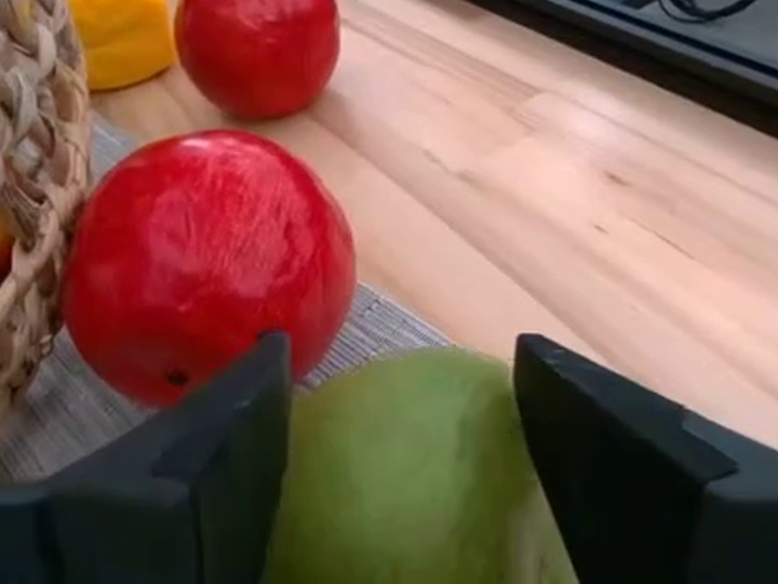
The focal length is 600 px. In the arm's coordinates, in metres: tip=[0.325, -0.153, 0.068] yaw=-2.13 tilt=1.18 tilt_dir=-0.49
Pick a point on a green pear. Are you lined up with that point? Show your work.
Green pear: at (404, 462)
Spot straight below the gripper: (414, 362)
Error right in the image ~ -0.003 m
Error up in the image ~ -0.020 m
Image right, in the arm's axes = (cos(yaw), sin(yaw)) = (cos(-2.13), sin(-2.13)) = (-0.531, -0.848)
Image up, in the arm's axes = (-sin(yaw), cos(yaw)) = (0.848, -0.531)
Move = error right * image right + error up * image up = -0.003 * (-0.531, -0.848) + (-0.020) * (0.848, -0.531) = (-0.015, 0.013) m
New position = tip + move = (0.325, -0.153) + (-0.015, 0.013) = (0.310, -0.140) m
Length of the move = sqrt((-0.015)**2 + 0.013**2) = 0.01985 m
Lined up (within 0.02 m)? 0.01985 < 0.02, so yes
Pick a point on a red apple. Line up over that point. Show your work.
Red apple: at (207, 265)
Spot straight below the gripper: (414, 362)
Error right in the image ~ -0.046 m
Error up in the image ~ 0.032 m
Image right, in the arm's axes = (cos(yaw), sin(yaw)) = (cos(-2.13), sin(-2.13)) = (-0.531, -0.848)
Image up, in the arm's axes = (-sin(yaw), cos(yaw)) = (0.848, -0.531)
Move = error right * image right + error up * image up = -0.046 * (-0.531, -0.848) + 0.032 * (0.848, -0.531) = (0.052, 0.022) m
New position = tip + move = (0.325, -0.153) + (0.052, 0.022) = (0.377, -0.131) m
Length of the move = sqrt(0.052**2 + 0.022**2) = 0.056 m
Lined up already (within 0.02 m)? 0.056 >= 0.02, so no
